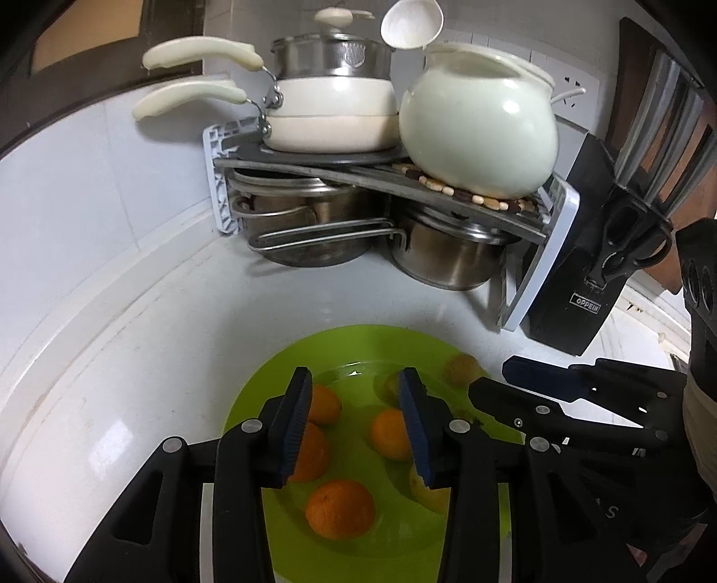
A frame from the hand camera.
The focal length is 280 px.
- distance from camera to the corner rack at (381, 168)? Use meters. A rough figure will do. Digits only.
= 0.24
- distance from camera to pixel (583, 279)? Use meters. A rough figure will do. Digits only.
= 0.21
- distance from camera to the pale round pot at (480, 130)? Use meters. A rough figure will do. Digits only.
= 0.16
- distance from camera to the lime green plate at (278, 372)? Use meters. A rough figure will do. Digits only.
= 0.21
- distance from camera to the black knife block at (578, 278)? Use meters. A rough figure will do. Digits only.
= 0.21
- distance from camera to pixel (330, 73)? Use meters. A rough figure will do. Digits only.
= 0.21
